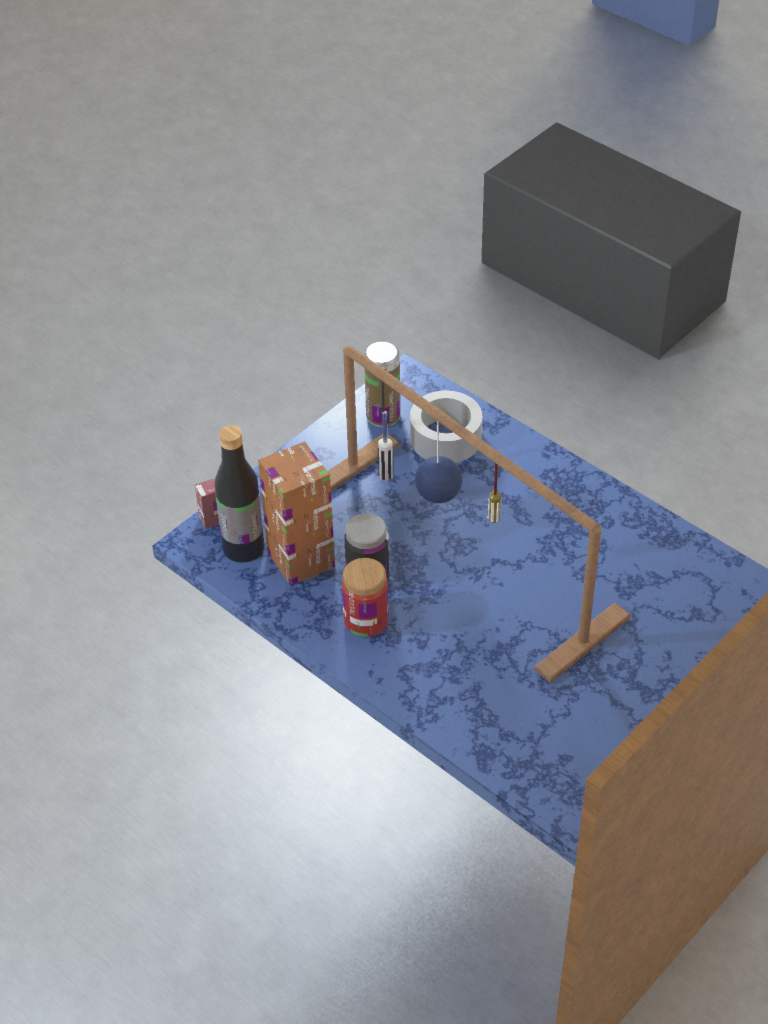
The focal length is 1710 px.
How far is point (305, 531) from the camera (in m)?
2.342
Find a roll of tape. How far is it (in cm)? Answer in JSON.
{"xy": [448, 441], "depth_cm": 252.9}
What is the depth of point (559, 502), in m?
2.175
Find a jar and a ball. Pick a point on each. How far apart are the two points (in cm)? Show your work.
Jar: at (365, 597), depth ≈ 227.8 cm
Ball: at (438, 479), depth ≈ 235.4 cm
Difference across the image ≈ 18.8 cm
Depth difference = 235.4 - 227.8 = 7.6 cm
Total distance = √(difference across the image² + depth difference²) = √(18.8² + 7.6²) = 20.3 cm
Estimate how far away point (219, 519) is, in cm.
239.8
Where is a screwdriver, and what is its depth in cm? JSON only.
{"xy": [494, 501], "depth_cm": 229.4}
